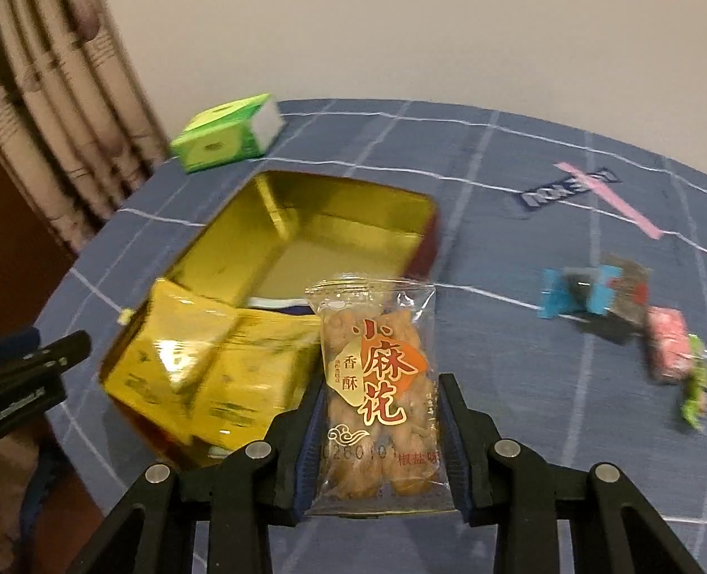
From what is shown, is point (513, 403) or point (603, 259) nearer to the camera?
point (513, 403)

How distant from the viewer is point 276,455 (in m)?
0.075

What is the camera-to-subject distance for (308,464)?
0.258ft

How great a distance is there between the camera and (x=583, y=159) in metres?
0.306

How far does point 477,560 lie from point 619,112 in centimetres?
48.4

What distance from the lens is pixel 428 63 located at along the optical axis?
1.286 ft

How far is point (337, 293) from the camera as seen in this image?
134 millimetres

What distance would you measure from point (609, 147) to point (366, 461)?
0.441 metres

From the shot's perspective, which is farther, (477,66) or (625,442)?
(477,66)

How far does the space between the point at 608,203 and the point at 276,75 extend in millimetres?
542

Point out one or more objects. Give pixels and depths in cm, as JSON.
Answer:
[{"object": "green tissue pack", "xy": [227, 134], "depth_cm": 39.7}, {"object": "gold tin", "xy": [328, 218], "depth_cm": 31.4}]

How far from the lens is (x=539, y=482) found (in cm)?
5.8

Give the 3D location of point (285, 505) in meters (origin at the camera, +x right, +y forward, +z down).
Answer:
(-0.015, 0.061, 0.046)

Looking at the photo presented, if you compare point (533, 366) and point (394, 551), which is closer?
point (394, 551)

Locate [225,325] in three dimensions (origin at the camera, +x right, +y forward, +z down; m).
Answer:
(-0.086, 0.221, 0.026)

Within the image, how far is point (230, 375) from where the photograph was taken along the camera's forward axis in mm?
195

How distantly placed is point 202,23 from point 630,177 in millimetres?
739

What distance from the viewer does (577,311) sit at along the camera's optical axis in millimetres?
207
